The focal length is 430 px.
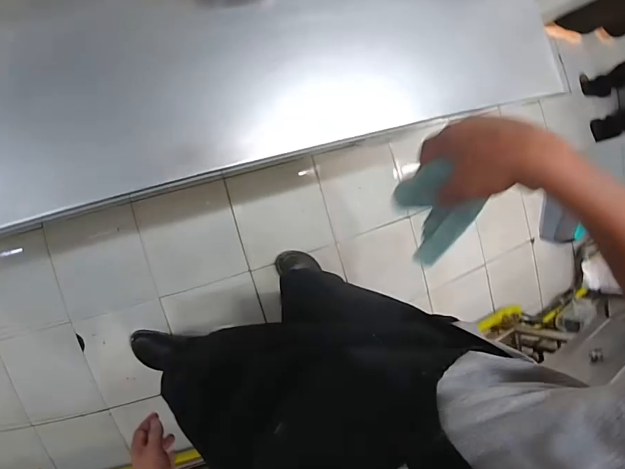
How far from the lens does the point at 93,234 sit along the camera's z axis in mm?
1144

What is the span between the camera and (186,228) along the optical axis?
122.8 centimetres

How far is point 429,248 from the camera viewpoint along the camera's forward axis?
1.592ft

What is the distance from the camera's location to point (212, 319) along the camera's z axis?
1269 mm

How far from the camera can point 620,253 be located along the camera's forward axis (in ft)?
1.057

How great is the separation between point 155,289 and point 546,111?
1807 millimetres

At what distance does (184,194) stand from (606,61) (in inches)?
93.55

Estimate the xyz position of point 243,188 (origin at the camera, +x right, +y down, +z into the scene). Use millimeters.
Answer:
(-213, -139, 1303)

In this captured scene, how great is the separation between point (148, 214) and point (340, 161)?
0.637 meters

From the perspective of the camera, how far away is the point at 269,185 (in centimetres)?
133.0

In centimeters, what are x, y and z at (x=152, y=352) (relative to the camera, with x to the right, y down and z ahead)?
(-42.8, 32.5, 106.7)

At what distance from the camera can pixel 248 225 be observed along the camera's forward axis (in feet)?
4.261

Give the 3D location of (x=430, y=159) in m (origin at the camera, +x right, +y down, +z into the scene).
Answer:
(0.125, -0.078, 0.439)

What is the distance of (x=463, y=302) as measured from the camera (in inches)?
63.03

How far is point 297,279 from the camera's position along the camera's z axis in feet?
3.025
